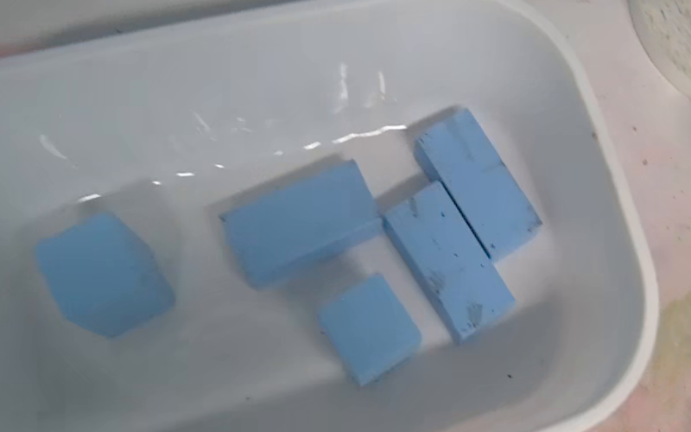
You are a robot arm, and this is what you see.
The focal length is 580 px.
- Estimate depth: the white tub near (257, 80).
- The camera depth at the white tub near (257, 80) is 25.2 cm.
- I'd like the distance from the camera to pixel (49, 208).
- Seen from the camera, pixel (49, 208) lies at a depth of 27.6 cm.
- What's the camera-distance offset of pixel (438, 122) beyond pixel (356, 346)?
- Behind pixel (356, 346), at a greater camera distance, sits pixel (438, 122), by 4.3 cm.
- Next: pixel (72, 88) or pixel (611, 9), which is closer to the camera?
- Between pixel (611, 9) and pixel (72, 88), the nearer to the camera turns out to be pixel (72, 88).
- Need depth of pixel (579, 84) from the camera.
- Seen from the camera, pixel (579, 84) lies at a depth of 21.4 cm.
- What's the camera depth reading for pixel (214, 60)?
- Measured from the camera, pixel (214, 60) is 24.1 cm away.
